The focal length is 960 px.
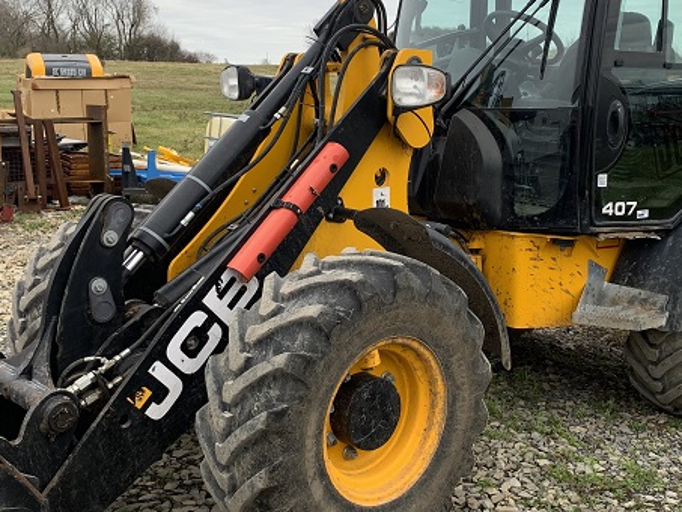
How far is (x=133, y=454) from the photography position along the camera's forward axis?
10.6 ft

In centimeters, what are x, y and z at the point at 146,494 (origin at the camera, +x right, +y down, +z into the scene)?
(-78, 96, 394)

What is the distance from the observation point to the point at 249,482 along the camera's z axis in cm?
304

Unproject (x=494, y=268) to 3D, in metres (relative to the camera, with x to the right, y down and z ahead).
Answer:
(0.74, 0.06, 4.59)

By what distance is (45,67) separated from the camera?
15.5 metres

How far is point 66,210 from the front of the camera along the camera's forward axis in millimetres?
11426

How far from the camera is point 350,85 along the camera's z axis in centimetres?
400

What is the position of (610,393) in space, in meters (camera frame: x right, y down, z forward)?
(1.52, 0.78, 5.37)

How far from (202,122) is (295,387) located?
20.1 m

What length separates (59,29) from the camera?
194ft

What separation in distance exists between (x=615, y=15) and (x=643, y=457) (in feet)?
6.82

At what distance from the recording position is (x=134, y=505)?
3847mm

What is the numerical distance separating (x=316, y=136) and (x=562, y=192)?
1.22m

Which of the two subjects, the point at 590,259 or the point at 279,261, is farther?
the point at 590,259

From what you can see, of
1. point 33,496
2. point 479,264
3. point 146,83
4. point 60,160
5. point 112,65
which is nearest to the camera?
point 33,496

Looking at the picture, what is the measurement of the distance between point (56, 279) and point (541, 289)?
7.26ft

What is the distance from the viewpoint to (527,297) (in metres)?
4.53

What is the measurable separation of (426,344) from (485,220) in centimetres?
120

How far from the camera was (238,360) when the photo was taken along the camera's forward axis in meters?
3.09

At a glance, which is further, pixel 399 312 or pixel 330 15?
pixel 330 15

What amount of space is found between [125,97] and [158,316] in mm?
11406

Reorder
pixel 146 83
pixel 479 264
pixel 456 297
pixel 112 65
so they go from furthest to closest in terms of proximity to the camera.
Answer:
pixel 112 65, pixel 146 83, pixel 479 264, pixel 456 297

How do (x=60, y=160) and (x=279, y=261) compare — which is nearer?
(x=279, y=261)
